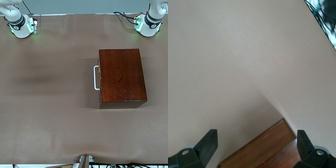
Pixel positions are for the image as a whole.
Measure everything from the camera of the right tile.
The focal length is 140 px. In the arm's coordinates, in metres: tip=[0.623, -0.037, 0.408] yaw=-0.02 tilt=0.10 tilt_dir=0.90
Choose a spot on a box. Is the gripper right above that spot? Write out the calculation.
Box: at (268, 148)
Where the gripper would land: (257, 99)
Error right in the image ≈ 0.032 m
Error up in the image ≈ -0.138 m
Image right, in the arm's axes = (cos(yaw), sin(yaw)) = (cos(-0.02), sin(-0.02)) = (1.000, -0.020)
Image up, in the arm's axes = (-sin(yaw), cos(yaw)) = (0.020, 1.000)
Move = error right × image right + error up × image up = 0.032 × (1.000, -0.020) + (-0.138) × (0.020, 1.000) = (0.029, -0.139) m
Goal = tip + move = (0.623, -0.037) + (0.029, -0.139) = (0.652, -0.176) m
Length of the move = √(0.029² + (-0.139)²) = 0.142 m
Lined up (within 0.02 m)? 0.142 ≥ 0.02, so no
